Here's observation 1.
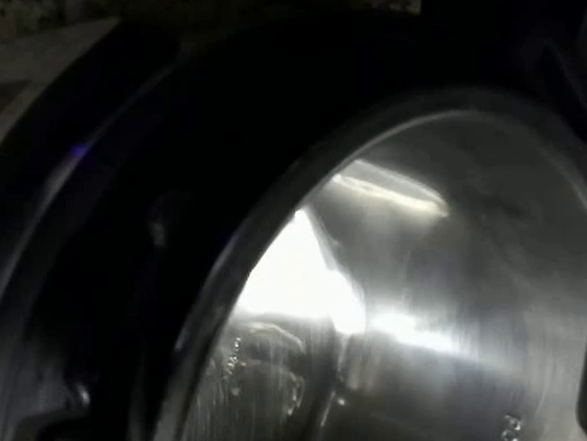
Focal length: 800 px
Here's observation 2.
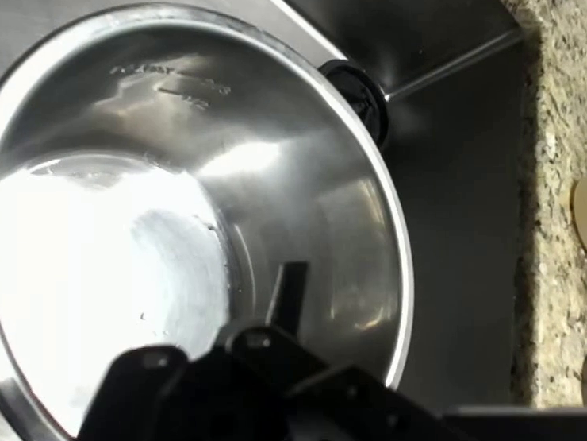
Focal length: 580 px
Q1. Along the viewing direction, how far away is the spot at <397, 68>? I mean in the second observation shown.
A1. 19.2 inches

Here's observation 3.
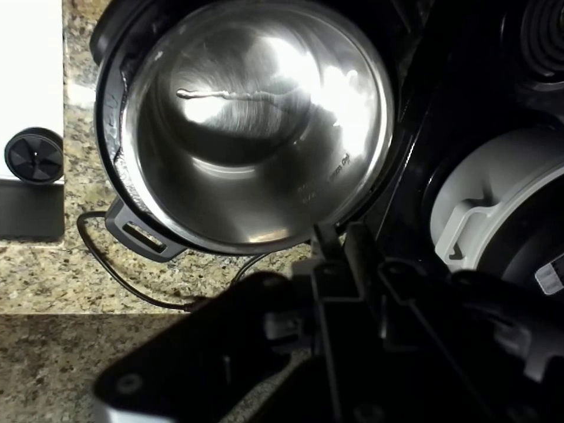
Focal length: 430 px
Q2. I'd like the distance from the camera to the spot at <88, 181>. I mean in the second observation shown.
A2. 13.1 inches

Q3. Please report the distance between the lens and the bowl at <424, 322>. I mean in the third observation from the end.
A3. 12.7 inches

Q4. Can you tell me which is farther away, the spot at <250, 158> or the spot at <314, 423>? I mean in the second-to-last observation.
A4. the spot at <250, 158>

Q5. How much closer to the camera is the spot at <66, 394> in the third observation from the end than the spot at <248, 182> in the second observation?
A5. 7.2 inches

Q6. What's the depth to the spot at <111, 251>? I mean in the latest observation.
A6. 22.4 inches

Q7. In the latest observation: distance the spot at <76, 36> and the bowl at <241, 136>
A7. 7.7 inches

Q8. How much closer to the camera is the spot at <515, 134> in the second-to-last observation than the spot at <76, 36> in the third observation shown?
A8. 2.2 inches

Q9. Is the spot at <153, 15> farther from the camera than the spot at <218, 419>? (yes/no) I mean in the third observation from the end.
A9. yes

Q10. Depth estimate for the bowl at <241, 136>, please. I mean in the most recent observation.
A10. 16.9 inches

